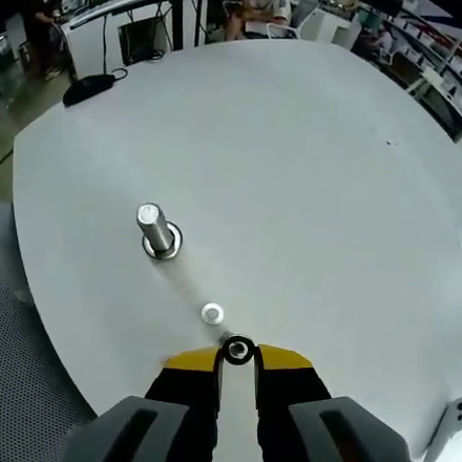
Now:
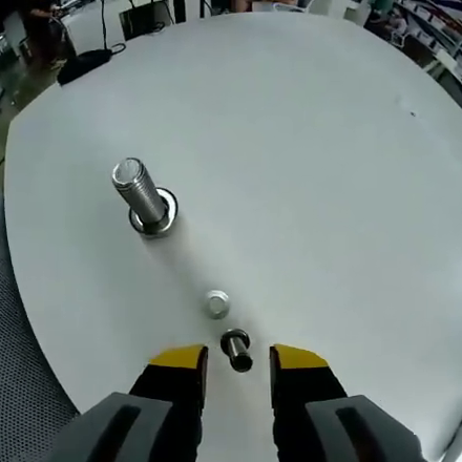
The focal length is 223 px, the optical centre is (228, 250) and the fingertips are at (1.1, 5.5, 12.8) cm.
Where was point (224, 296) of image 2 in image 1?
[219, 308]
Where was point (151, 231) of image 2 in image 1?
[160, 257]
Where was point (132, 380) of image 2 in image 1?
[148, 383]
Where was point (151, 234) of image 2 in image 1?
[160, 259]
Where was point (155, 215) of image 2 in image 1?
[164, 245]
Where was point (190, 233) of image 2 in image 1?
[192, 257]
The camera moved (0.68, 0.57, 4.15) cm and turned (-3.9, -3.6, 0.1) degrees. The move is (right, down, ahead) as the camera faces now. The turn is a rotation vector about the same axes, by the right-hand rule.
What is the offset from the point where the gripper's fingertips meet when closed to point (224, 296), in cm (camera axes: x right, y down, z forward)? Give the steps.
Same point in image 1: (219, 308)
Lens distortion: small
Corrected for the turn = (219, 308) rotated by (3.9, 3.6, -0.1) degrees = (233, 292)
Parallax in x = 233 - 224 = 9 px, too small to triangulate
Estimated depth ≈ 15.4 cm
Right of the camera = (x - centre x) · depth / focal length = (224 - 228) · 15.4 / 223 = -0.3 cm
Down from the camera = (y - centre y) · depth / focal length = (296 - 250) · 15.4 / 223 = 3.2 cm
From the fingertips = (right, down, depth) - fingertips = (-0.3, 3.2, 15.4) - (1.1, 5.5, 12.8) = (-1.4, -2.3, 2.6) cm
Is that point where the fingertips would close? no
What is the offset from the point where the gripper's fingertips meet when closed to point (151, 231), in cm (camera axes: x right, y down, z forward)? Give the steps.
Same point in image 1: (160, 257)
Lens distortion: small
Corrected for the turn = (160, 257) rotated by (3.9, 3.6, -0.1) degrees = (175, 242)
Parallax in x = 175 - 151 = 24 px
Pixels from centre = 175 - 228 = -53 px
Depth = (focal length · move right - pixels from centre · move ahead) / parallax = (223 · 0.68 - (-53) · 4.15) / 24 = (151.64 - (-219.95)) / 24 = 371.59 / 24 = 15.5 cm
Right of the camera ≈ -5.6 cm
Down from the camera ≈ -1.4 cm
From the fingertips = (right, down, depth) - fingertips = (-5.6, -1.4, 15.5) - (1.1, 5.5, 12.8) = (-6.7, -6.9, 2.7) cm
Is that point where the fingertips would close? no
